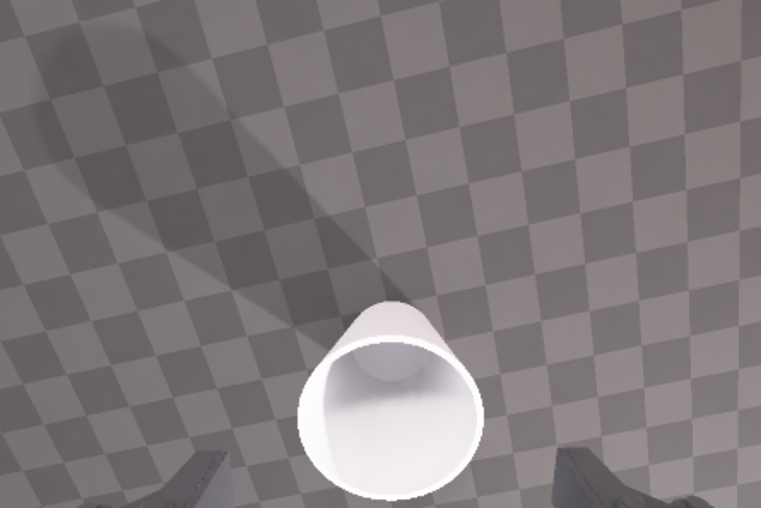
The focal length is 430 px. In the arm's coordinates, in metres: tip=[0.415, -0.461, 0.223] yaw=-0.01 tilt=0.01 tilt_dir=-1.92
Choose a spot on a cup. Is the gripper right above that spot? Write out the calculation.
Cup: at (390, 407)
Spot straight below the gripper: (393, 309)
Gap right in the picture ~ -0.002 m
Gap up in the picture ~ -0.059 m
Picture right, in the arm's axes = (cos(yaw), sin(yaw)) = (cos(-0.01), sin(-0.01)) = (1.000, -0.010)
Picture up, in the arm's axes = (-sin(yaw), cos(yaw)) = (0.010, 1.000)
Move = gap right * picture right + gap up * picture up = -0.002 * (1.000, -0.010) + (-0.059) * (0.010, 1.000) = (-0.003, -0.059) m
Target = tip + move = (0.415, -0.461) + (-0.003, -0.059) = (0.412, -0.520) m
Distance to move = sqrt((-0.003)**2 + (-0.059)**2) = 0.059 m
Lined up (within 0.02 m)? 0.059 >= 0.02, so no
